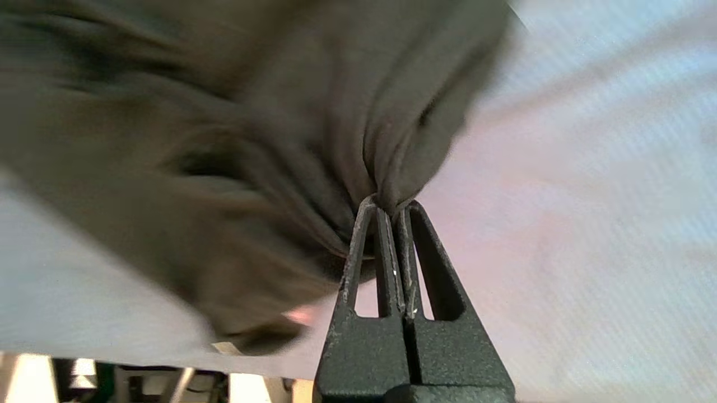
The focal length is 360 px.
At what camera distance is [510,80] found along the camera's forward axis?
228 mm

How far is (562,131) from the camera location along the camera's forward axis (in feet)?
0.783

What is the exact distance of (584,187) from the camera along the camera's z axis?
25.0cm

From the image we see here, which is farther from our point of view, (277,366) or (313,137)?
(277,366)

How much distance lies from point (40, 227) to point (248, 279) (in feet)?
0.442

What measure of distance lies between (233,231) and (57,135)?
0.350 ft

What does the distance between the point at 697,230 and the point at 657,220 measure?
34 mm

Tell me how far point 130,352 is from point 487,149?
0.296 m

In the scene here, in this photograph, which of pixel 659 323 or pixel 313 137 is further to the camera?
pixel 659 323

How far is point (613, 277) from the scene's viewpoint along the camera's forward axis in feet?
0.906

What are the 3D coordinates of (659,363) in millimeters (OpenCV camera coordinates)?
(260, 138, 312)

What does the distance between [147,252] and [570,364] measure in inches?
13.51

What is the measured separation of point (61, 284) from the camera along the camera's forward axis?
0.801 ft

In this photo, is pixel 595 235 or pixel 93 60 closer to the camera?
pixel 93 60

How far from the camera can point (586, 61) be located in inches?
8.87

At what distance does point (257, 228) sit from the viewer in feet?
0.692

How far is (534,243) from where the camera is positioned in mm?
262

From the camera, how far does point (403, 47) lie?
15.7 centimetres

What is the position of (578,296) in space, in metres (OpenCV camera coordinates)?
(0.171, 0.072, 0.282)

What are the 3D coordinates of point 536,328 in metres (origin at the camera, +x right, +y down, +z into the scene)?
(0.143, 0.100, 0.292)
